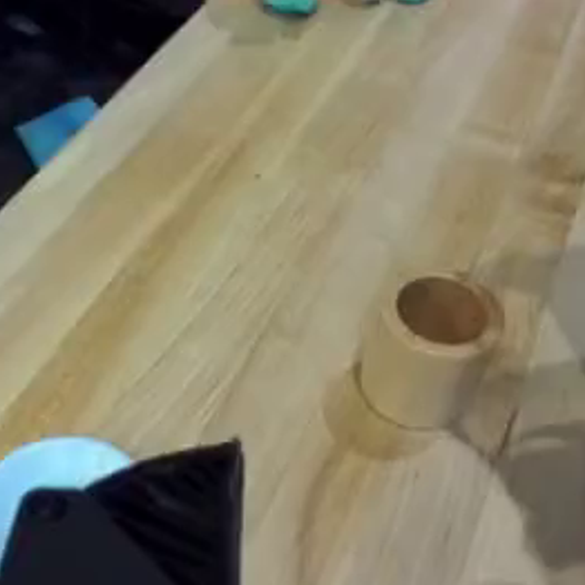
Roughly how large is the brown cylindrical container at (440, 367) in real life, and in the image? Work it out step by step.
Actual span: about 7.6 cm
Edges: (391, 420), (461, 281)
Span in the image = sqrt((461 - 391)^2 + (420 - 281)^2) = 156 px
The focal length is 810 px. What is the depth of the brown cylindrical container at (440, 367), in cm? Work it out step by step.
Depth = focal length * actual span / span in the image = 810 * 7.6 / 156 = 39.5 cm
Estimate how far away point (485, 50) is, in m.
0.628
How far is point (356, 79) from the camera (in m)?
0.592
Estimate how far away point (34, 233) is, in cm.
47.7
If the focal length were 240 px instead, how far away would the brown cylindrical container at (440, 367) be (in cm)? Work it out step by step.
Depth = focal length * actual span / span in the image = 240 * 7.6 / 156 = 11.7 cm
